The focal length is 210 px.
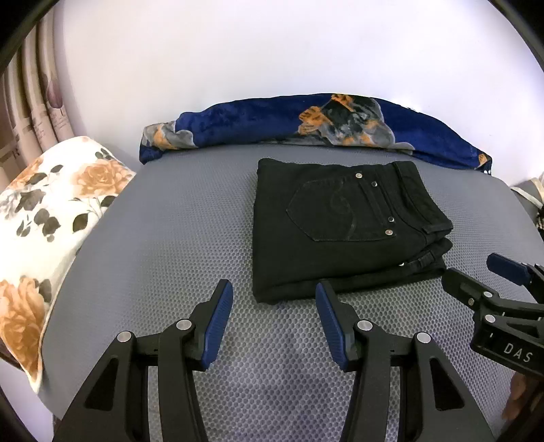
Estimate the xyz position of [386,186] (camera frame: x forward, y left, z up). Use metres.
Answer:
(0.273, -0.168, 0.064)

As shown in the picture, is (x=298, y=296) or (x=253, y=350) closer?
(x=253, y=350)

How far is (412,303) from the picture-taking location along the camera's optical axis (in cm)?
19.4

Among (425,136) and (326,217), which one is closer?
(326,217)

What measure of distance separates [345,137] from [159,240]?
0.423 meters

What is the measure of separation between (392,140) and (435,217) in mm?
255

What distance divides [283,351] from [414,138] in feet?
1.643

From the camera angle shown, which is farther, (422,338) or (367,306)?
(367,306)

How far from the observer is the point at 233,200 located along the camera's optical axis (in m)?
0.334

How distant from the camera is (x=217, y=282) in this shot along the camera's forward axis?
0.774 ft

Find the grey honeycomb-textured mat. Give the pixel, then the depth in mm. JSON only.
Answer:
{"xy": [170, 238], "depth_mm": 287}

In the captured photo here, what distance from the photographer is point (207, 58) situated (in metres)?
0.389

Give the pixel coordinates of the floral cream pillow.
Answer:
[51,221]

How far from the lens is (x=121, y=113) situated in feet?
1.622

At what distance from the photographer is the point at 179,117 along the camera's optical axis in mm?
457

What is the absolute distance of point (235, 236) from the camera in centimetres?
28.2

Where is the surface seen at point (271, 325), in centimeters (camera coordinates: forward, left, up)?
(19.8, 0.1, -9.8)

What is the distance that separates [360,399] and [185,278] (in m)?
0.240

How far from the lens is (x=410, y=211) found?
0.800ft
